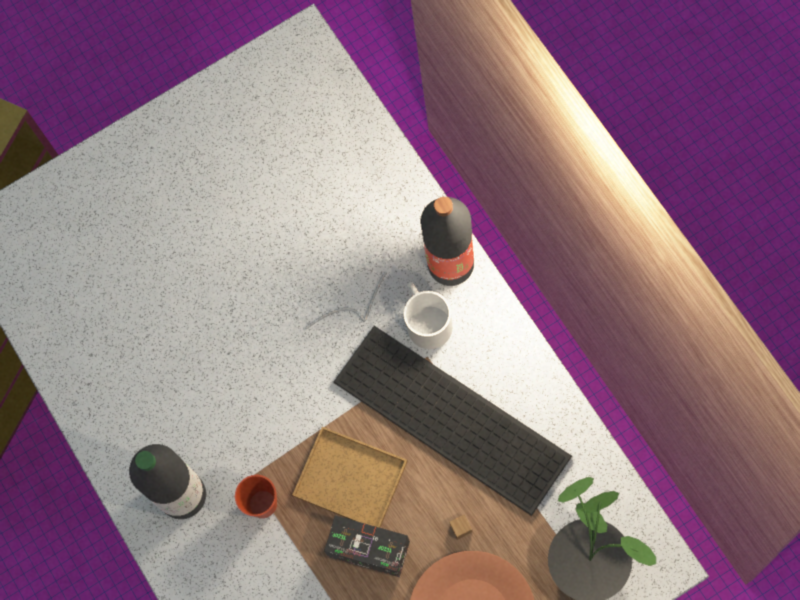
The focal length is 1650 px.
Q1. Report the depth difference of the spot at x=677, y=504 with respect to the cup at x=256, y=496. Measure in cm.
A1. Depth difference is 88 cm.

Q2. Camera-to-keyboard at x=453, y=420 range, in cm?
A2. 296 cm.

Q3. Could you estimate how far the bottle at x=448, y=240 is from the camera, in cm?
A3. I'd estimate 282 cm.

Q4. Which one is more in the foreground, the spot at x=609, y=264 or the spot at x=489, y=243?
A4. It's the spot at x=609, y=264.

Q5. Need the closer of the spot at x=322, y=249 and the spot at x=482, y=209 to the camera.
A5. The nearer one is the spot at x=322, y=249.

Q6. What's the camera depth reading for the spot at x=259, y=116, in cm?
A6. Close to 318 cm.

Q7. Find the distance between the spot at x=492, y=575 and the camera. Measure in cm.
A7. Its depth is about 288 cm.

